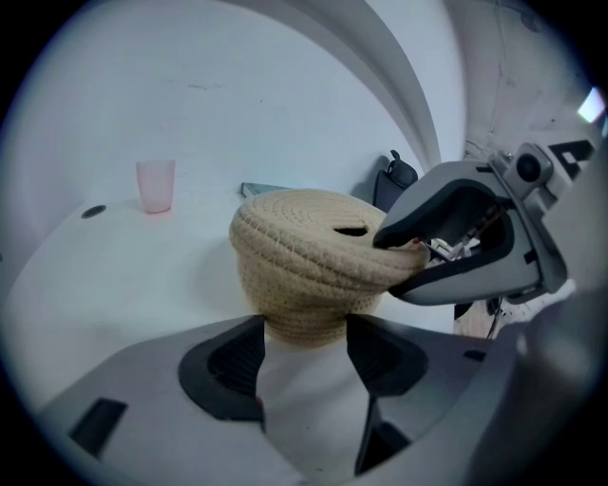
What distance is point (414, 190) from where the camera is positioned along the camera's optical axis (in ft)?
0.28

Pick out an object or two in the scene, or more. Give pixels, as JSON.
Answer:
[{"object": "lid", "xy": [304, 238]}]

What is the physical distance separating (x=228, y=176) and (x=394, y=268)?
464 millimetres

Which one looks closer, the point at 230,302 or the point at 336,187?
the point at 230,302

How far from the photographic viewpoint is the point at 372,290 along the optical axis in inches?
3.04

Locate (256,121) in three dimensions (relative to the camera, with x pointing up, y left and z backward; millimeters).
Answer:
(347, 142, -324)

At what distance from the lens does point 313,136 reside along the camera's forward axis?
44.4 cm

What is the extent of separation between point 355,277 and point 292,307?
0.146ft

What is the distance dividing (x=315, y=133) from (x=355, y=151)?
248 millimetres

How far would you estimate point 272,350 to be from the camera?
0.10 m

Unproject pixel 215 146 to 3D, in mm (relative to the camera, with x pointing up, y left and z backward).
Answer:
(260, 245, -308)

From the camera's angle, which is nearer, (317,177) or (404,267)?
(404,267)

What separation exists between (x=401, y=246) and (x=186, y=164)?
1.583ft

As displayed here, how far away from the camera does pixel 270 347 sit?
0.11 metres

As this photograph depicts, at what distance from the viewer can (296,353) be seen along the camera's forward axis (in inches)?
4.26

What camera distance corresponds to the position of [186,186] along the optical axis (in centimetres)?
31.8

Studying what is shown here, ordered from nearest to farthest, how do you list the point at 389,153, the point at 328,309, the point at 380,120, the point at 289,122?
the point at 328,309 < the point at 289,122 < the point at 380,120 < the point at 389,153

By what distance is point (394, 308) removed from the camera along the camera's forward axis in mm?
185
